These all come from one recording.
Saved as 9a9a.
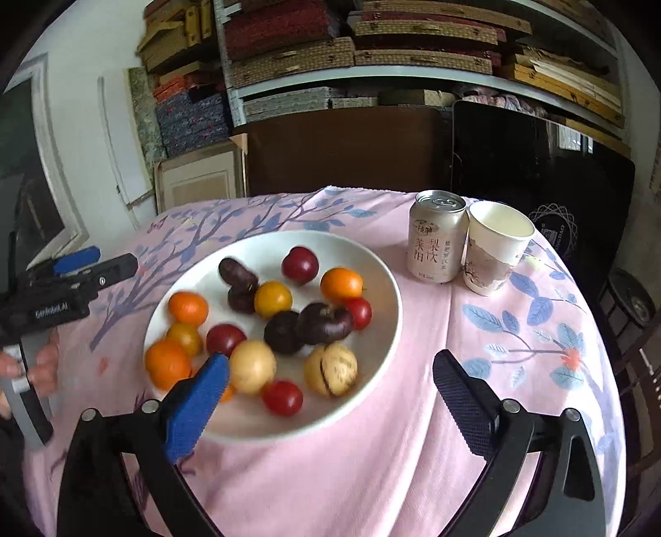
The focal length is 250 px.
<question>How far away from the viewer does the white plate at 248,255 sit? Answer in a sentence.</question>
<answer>I'd estimate 313 mm.</answer>
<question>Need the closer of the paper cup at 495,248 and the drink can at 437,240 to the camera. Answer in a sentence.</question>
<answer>The paper cup is in front.</answer>
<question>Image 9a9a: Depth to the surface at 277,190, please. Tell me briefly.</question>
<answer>Approximately 1071 mm.</answer>
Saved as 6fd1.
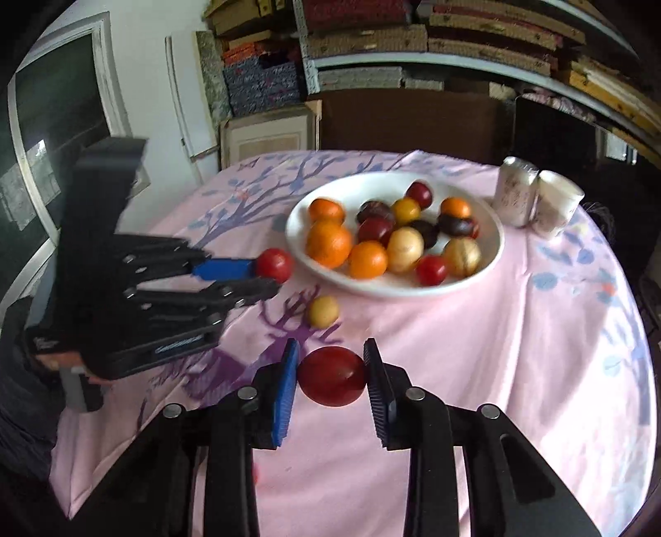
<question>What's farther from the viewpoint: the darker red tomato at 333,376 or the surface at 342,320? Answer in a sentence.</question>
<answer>The surface at 342,320 sits farther back.</answer>
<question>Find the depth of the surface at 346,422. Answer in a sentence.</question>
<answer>The camera is 162 mm from the surface at 346,422.</answer>
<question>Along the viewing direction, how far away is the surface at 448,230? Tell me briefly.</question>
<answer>Close to 240 mm.</answer>
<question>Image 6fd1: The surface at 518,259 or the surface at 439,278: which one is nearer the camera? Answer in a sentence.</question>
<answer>The closer one is the surface at 439,278.</answer>
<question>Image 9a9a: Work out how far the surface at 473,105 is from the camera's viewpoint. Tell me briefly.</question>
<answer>Approximately 602 mm.</answer>
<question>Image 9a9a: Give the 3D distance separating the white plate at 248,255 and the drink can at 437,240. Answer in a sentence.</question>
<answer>I get 225 mm.</answer>
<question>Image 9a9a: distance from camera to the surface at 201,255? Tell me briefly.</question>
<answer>About 374 mm from the camera.</answer>
